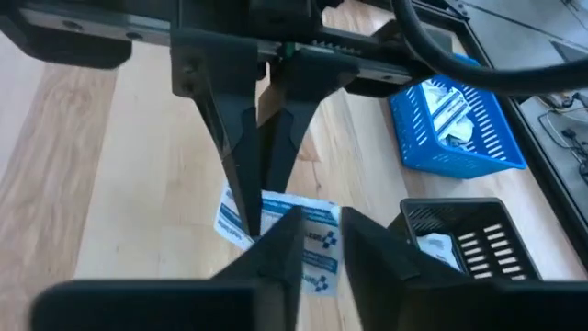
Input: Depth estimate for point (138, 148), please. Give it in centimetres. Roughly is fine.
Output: Roughly 21 centimetres
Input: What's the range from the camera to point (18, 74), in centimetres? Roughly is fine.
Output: Roughly 21 centimetres
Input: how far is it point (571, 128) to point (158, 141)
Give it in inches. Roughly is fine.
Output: Roughly 130 inches
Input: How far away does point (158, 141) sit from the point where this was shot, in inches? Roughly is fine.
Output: Roughly 9 inches
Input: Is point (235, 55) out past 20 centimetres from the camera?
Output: No
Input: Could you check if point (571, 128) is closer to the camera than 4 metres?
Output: Yes
